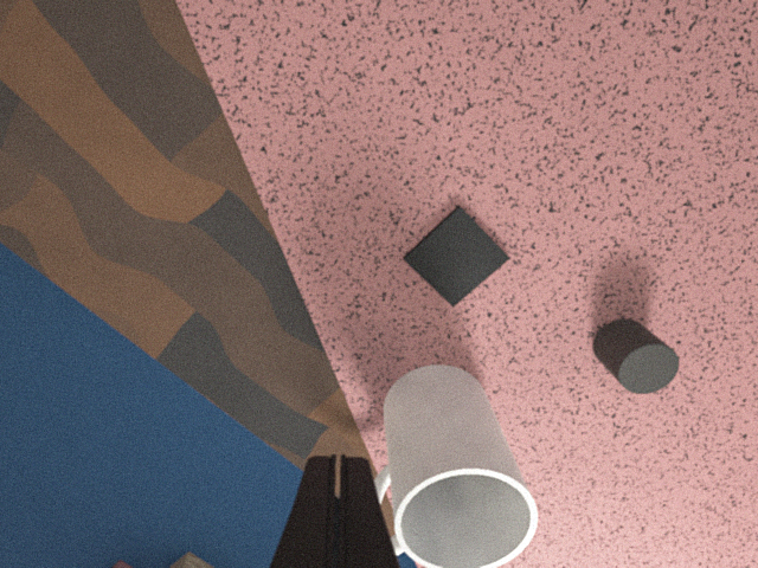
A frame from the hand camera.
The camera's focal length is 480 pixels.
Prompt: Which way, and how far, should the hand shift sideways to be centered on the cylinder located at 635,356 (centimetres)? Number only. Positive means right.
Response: 17.5

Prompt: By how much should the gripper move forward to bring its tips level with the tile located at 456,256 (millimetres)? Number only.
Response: 199

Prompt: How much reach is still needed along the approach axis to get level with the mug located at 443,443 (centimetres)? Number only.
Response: 13.2

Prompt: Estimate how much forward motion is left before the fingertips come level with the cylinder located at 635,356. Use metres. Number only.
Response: 0.172

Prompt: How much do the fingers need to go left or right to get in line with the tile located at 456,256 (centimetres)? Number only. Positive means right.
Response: 6.9

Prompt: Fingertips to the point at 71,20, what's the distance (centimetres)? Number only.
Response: 27.5

